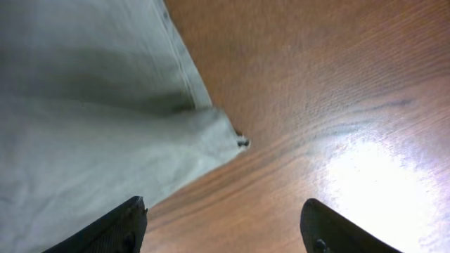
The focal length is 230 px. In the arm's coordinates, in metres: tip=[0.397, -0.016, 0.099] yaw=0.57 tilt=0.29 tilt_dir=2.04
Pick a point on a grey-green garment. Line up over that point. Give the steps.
Grey-green garment: pixel (116, 132)
Spot straight below the gripper: (220, 148)
Gap right in the image ≈ -0.085 m
Gap up in the image ≈ 0.016 m
Image right, in the arm's axes = (cos(yaw), sin(yaw)) = (cos(0.57), sin(0.57)) = (0.842, 0.540)
Image up, in the arm's axes = (-sin(yaw), cos(yaw)) = (-0.540, 0.842)
Move = gap right × image right + gap up × image up = -0.085 × (0.842, 0.540) + 0.016 × (-0.540, 0.842) = (-0.080, -0.032) m
New position = tip + move = (0.397, -0.016) + (-0.080, -0.032) = (0.317, -0.048) m
Distance to move = √((-0.080)² + (-0.032)²) = 0.086 m
Lined up already (within 0.02 m)? 0.086 ≥ 0.02, so no
